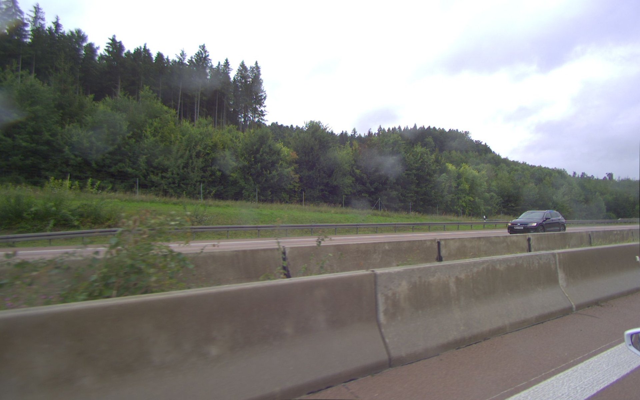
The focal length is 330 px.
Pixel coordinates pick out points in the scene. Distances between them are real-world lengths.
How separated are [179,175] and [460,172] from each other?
44.1 metres

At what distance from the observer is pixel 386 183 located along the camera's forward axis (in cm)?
4306

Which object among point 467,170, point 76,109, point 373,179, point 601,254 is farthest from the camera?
point 467,170

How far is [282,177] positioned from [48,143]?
2119 cm

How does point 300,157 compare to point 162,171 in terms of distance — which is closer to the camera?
point 162,171

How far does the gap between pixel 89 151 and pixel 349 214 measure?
24241mm

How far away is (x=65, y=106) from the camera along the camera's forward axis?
31.7 m

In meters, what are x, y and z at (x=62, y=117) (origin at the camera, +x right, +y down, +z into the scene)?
(-25.18, -7.89, 31.78)

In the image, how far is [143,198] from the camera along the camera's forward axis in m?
26.9

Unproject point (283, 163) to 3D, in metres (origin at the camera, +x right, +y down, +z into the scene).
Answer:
(-4.46, -4.31, 37.64)

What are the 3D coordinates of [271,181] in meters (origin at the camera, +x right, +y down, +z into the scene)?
(-5.64, -2.26, 36.20)

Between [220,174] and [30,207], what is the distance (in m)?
17.2

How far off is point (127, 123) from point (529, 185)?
76573 millimetres

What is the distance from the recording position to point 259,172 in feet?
123

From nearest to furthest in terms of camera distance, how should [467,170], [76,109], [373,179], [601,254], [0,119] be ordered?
[601,254], [0,119], [76,109], [373,179], [467,170]

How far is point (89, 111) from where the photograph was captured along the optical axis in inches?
1363

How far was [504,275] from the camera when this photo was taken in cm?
432

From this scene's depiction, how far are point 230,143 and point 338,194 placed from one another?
1418 cm

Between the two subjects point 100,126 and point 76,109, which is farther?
point 76,109

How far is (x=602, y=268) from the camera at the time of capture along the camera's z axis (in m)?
5.91

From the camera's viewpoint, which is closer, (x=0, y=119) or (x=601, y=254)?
(x=601, y=254)

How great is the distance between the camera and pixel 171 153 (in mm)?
30825

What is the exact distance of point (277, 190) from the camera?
1465 inches
